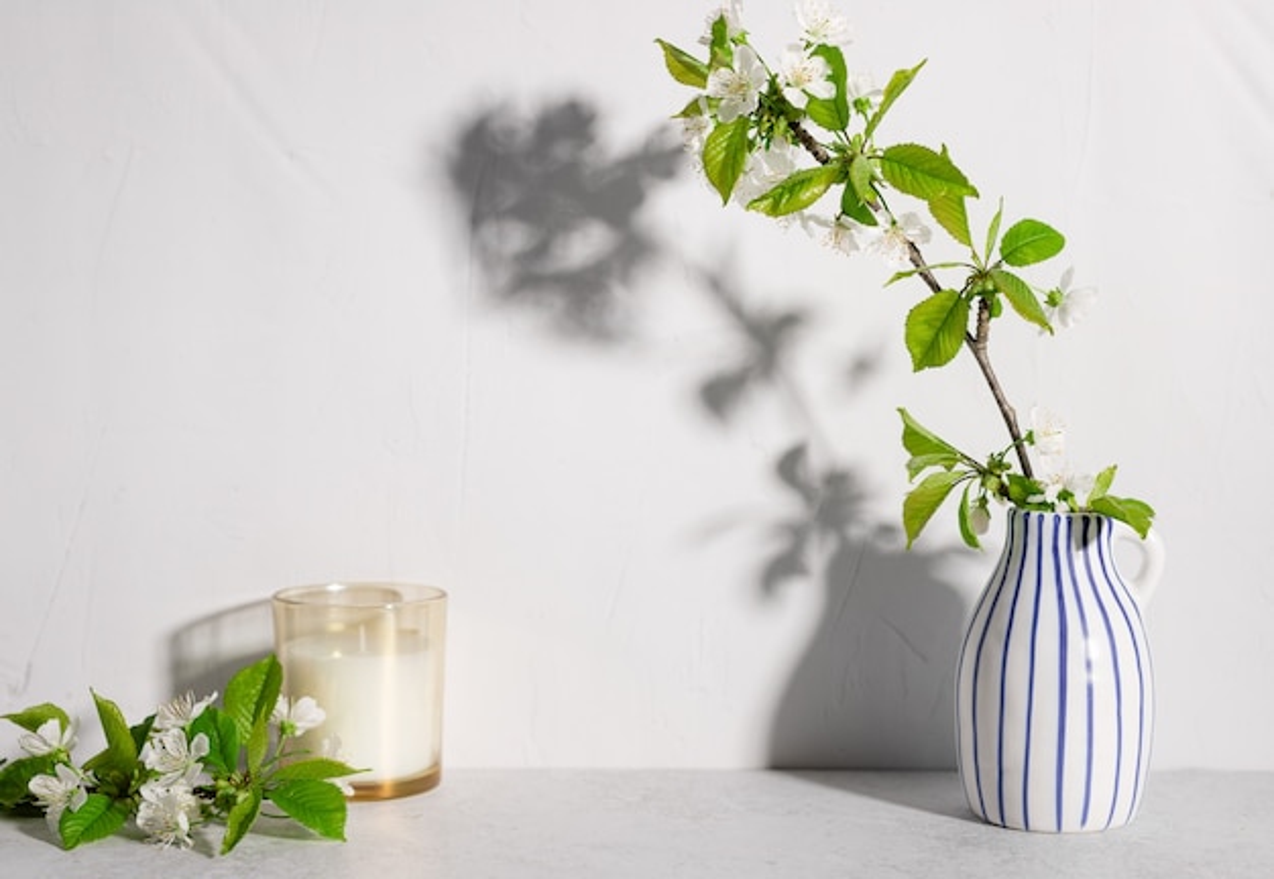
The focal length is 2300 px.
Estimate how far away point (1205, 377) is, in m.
1.20
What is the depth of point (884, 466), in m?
1.20
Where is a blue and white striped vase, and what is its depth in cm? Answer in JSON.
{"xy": [1059, 678], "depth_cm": 107.4}
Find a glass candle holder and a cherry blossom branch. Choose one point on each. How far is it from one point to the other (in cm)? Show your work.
Glass candle holder: pixel (369, 678), depth ≈ 112.7 cm
Cherry blossom branch: pixel (971, 336), depth ≈ 115.5 cm
Difference in the image plane ≈ 34.3 cm
Depth difference = 115.5 − 112.7 = 2.8 cm
Straight-line distance = √(difference in the image plane² + depth difference²) = √(34.3² + 2.8²) = 34.4 cm
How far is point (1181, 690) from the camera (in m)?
1.21
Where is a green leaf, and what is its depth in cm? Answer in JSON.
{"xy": [253, 705], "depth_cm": 110.4}
